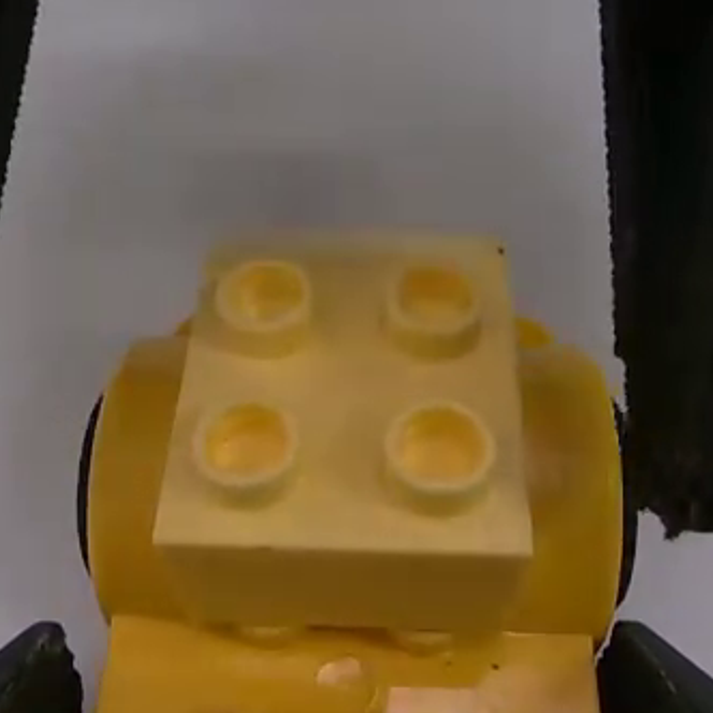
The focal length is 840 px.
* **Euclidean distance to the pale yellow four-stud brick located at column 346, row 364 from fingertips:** 4 cm
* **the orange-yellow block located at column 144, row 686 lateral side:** left
